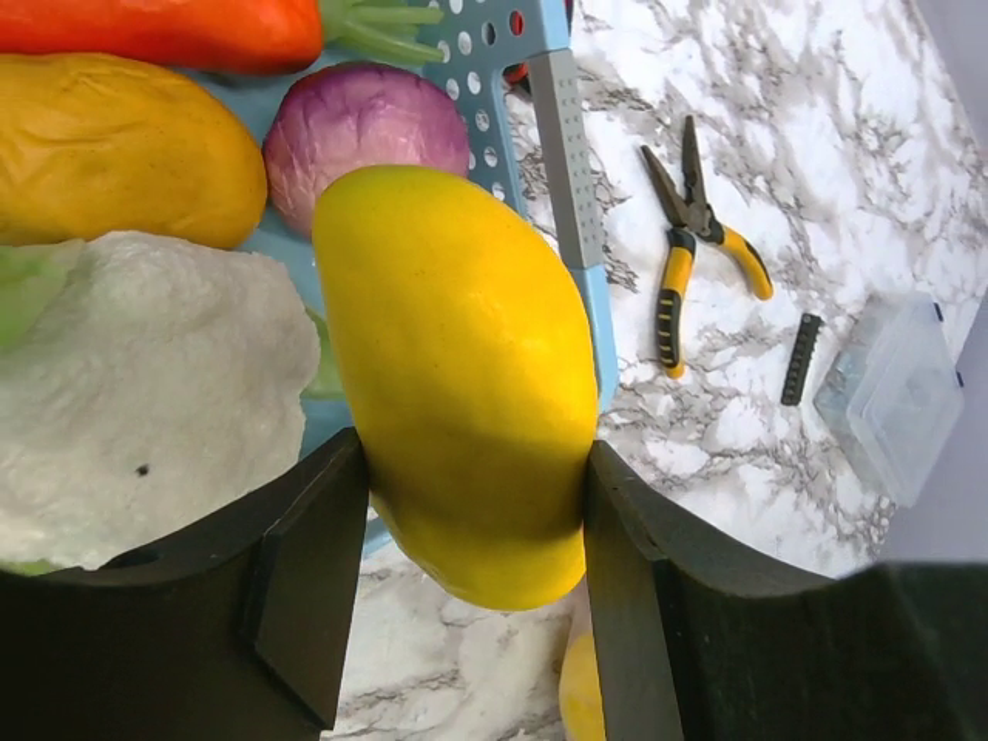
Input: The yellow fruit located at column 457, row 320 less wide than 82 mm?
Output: yep
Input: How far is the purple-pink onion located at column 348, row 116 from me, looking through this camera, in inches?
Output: 7.8 in from the camera.
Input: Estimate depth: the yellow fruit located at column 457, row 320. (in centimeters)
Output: It's roughly 11.1 cm from the lens.
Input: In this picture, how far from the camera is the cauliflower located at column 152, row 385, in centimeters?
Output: That's 15.7 cm.
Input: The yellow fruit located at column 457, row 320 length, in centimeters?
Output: It's about 10.5 cm long.
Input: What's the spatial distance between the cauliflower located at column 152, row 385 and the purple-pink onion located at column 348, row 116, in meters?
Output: I get 0.105 m.
